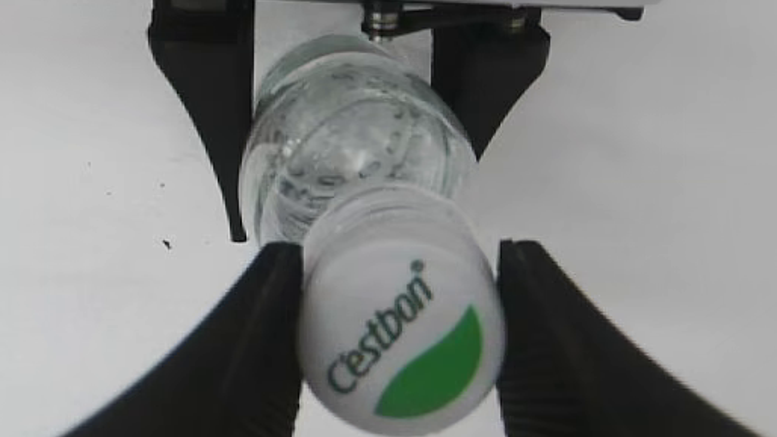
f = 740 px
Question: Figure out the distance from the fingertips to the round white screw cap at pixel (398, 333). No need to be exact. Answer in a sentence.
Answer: It's 15 millimetres.

